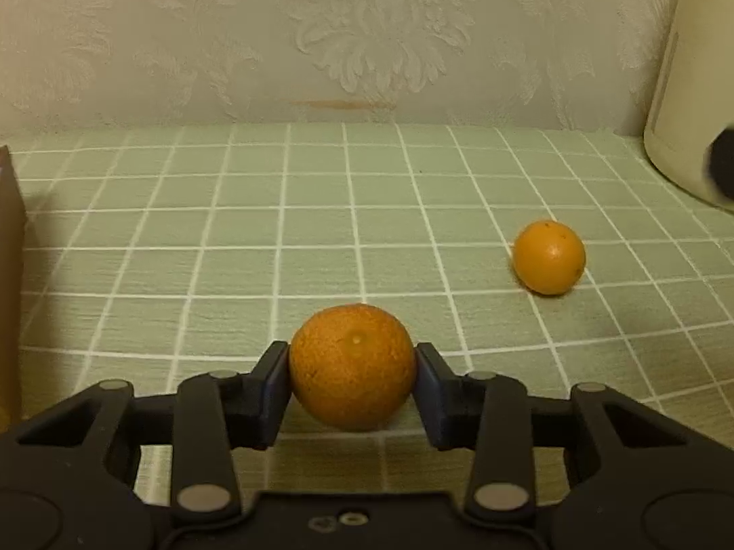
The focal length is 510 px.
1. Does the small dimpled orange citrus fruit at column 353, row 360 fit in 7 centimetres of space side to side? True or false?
True.
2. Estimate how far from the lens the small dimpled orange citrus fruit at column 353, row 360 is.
It's 13.0 centimetres away.
